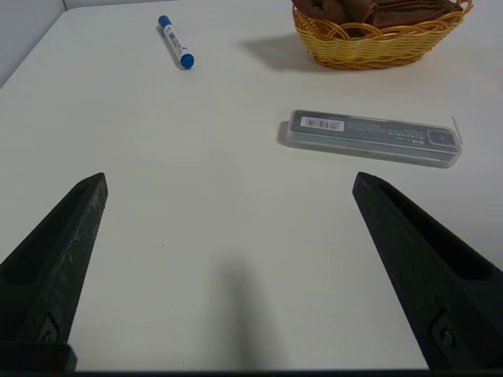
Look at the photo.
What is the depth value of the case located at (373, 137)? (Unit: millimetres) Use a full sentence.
The distance between the lens and the case located at (373, 137) is 266 mm.

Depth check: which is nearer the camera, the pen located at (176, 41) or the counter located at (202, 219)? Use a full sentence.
Comparing how far the pen located at (176, 41) and the counter located at (202, 219) are from the camera, the nearer is the counter.

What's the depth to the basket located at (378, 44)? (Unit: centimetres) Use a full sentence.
Along the camera's viewing axis, the basket located at (378, 44) is 33.3 cm out.

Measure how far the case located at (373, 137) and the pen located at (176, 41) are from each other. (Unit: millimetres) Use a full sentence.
Going straight from the case located at (373, 137) to the pen located at (176, 41) covers 266 mm.

